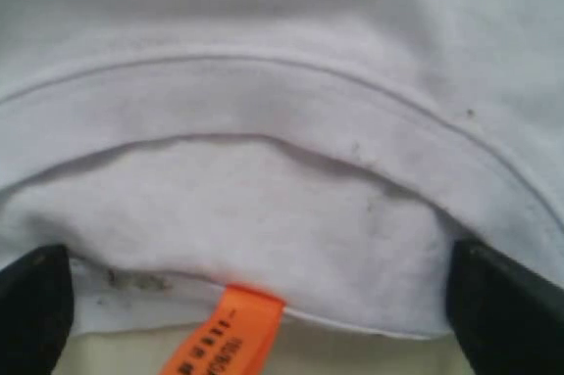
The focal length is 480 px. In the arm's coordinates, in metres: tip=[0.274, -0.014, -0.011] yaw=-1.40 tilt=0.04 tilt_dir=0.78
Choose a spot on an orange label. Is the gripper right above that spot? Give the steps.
Orange label: pixel (209, 352)
Going straight down, the gripper lands at: (263, 278)
Error right in the picture: about -0.010 m
Error up in the picture: about 0.005 m (measured in the arm's xy plane; from this camera angle, the point appears below the landing spot)
Picture right, in the arm's axes = (cos(yaw), sin(yaw)) = (cos(-1.40), sin(-1.40)) = (0.170, -0.985)
Picture up, in the arm's axes = (-sin(yaw), cos(yaw)) = (0.985, 0.170)
Move = error right * picture right + error up * picture up = -0.010 * (0.170, -0.985) + 0.005 * (0.985, 0.170) = (0.003, 0.011) m
Target = tip + move = (0.274, -0.014) + (0.003, 0.011) = (0.277, -0.003) m
Length of the move = sqrt(0.003^2 + 0.011^2) = 0.011 m
Lined up (within 0.02 m)? 0.011 < 0.02, so yes
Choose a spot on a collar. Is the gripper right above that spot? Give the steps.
Collar: pixel (238, 93)
Going straight down, the gripper lands at: (263, 278)
Error right in the picture: about -0.006 m
Error up in the picture: about 0.046 m
Picture right, in the arm's axes = (cos(yaw), sin(yaw)) = (cos(-1.40), sin(-1.40)) = (0.170, -0.985)
Picture up, in the arm's axes = (-sin(yaw), cos(yaw)) = (0.985, 0.170)
Move = error right * picture right + error up * picture up = -0.006 * (0.170, -0.985) + 0.046 * (0.985, 0.170) = (0.044, 0.014) m
Target = tip + move = (0.274, -0.014) + (0.044, 0.014) = (0.318, 0.000) m
Length of the move = sqrt(0.044^2 + 0.014^2) = 0.046 m
Lined up (within 0.02 m)? 0.046 >= 0.02, so no
